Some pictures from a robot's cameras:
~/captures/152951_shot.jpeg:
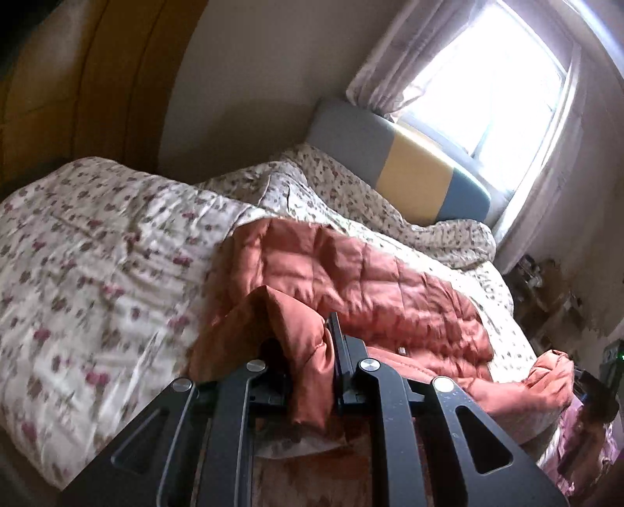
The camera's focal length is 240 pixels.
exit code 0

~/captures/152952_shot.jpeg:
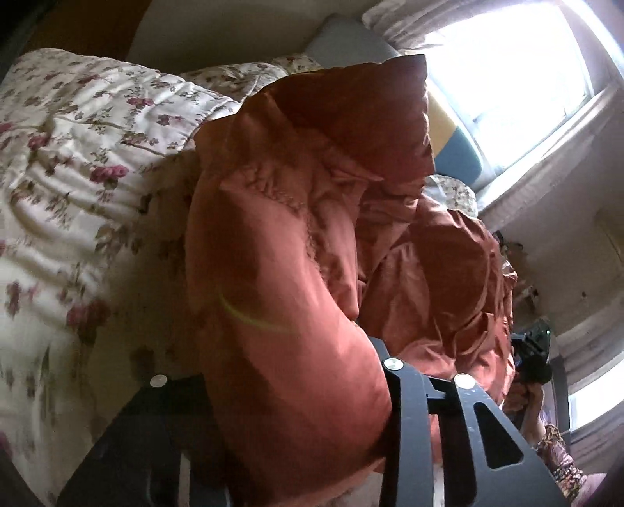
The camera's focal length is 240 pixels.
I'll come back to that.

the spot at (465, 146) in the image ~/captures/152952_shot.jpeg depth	95.6 cm
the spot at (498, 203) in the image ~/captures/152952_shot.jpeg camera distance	125.8 cm
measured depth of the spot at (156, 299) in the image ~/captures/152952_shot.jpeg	11.2 cm
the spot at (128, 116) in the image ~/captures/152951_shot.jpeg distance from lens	82.5 cm
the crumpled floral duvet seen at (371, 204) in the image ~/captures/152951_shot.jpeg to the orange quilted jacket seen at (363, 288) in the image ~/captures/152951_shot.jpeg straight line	78.7 cm
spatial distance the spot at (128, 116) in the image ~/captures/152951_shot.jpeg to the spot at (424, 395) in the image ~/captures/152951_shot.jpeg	150.5 cm
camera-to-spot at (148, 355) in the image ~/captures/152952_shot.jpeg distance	9.4 cm
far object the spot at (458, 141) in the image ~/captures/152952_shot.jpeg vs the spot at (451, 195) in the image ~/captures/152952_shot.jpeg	The spot at (451, 195) in the image ~/captures/152952_shot.jpeg
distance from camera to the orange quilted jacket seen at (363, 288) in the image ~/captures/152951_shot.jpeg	33.4 cm
